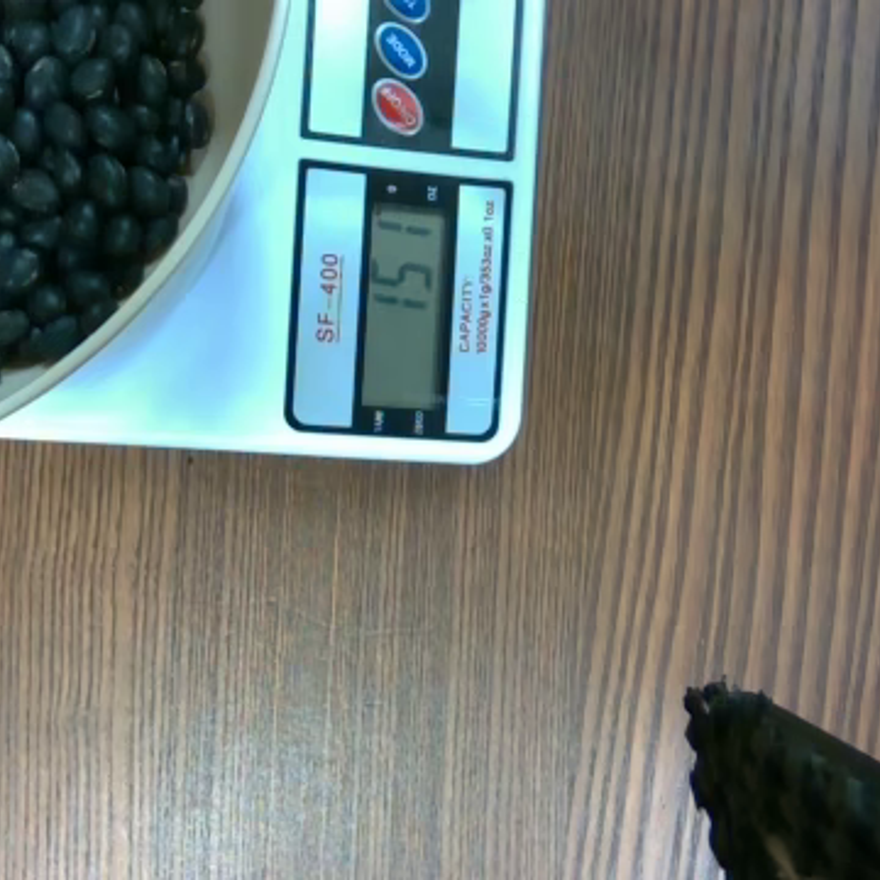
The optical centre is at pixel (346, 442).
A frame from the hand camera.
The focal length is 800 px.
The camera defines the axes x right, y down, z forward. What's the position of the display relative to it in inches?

[0.6, -1.6, 7.9]

